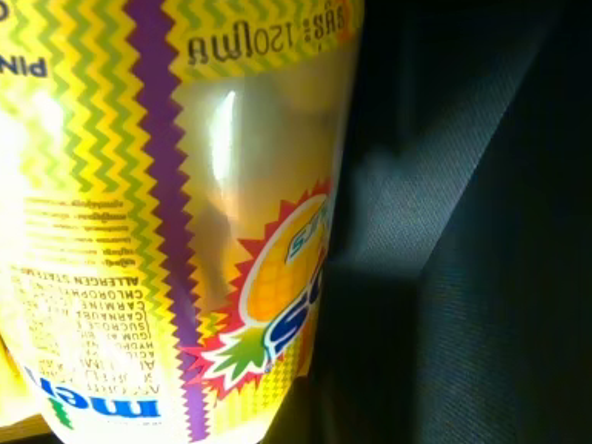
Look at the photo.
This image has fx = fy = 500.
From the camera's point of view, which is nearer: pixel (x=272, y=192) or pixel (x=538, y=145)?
pixel (x=272, y=192)
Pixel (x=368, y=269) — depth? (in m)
about 0.120m
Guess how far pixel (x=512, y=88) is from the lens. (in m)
about 0.097m
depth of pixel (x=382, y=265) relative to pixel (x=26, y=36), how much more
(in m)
about 0.071m
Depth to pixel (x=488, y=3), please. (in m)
about 0.088m
